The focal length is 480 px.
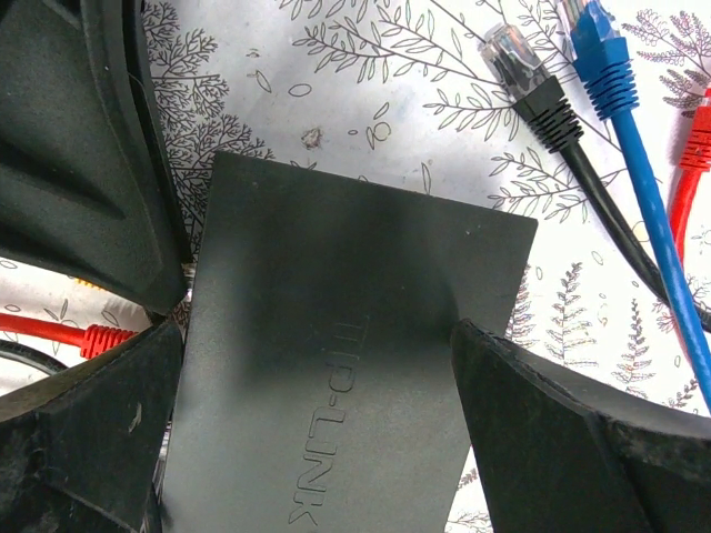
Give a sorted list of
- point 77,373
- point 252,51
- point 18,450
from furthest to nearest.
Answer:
point 252,51, point 77,373, point 18,450

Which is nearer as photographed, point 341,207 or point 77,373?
point 77,373

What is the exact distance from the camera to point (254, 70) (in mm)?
154

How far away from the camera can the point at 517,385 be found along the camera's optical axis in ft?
0.334

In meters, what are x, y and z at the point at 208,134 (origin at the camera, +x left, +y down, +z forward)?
(0.049, -0.043, 0.156)

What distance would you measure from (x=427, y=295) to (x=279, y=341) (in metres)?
0.048

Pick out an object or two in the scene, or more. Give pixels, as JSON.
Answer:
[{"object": "red plug", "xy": [102, 338]}]

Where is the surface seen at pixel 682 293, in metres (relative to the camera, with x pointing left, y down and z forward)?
(-0.103, 0.009, 0.158)

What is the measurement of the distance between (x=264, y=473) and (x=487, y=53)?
15.6cm

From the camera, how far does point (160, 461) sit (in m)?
0.152

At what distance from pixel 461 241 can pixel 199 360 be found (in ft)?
0.289

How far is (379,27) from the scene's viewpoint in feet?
0.515

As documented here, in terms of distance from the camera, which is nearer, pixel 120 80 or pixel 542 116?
pixel 120 80

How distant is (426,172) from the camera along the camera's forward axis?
169 mm

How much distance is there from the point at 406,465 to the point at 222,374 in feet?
0.228

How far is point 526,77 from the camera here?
0.159 meters

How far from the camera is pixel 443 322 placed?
0.154 meters

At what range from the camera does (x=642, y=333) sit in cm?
19.5
